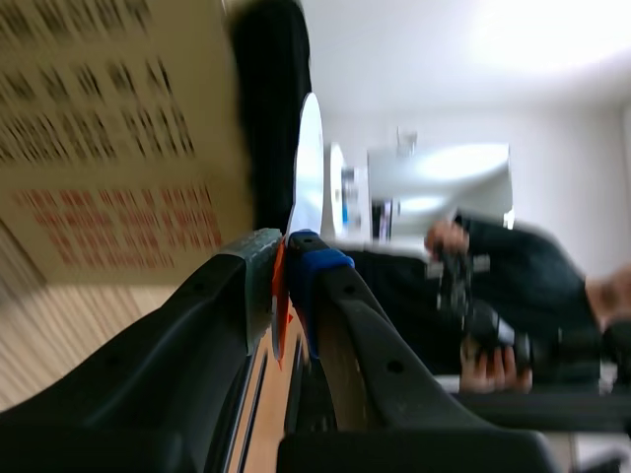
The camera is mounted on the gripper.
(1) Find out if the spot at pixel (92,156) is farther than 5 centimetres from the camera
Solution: Yes
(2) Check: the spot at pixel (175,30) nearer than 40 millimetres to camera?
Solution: No
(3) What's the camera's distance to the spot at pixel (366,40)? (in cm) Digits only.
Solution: 167.4
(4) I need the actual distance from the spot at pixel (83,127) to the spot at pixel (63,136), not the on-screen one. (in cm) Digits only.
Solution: 0.8
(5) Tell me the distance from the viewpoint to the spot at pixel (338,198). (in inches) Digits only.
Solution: 93.8
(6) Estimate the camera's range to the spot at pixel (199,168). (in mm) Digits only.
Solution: 116
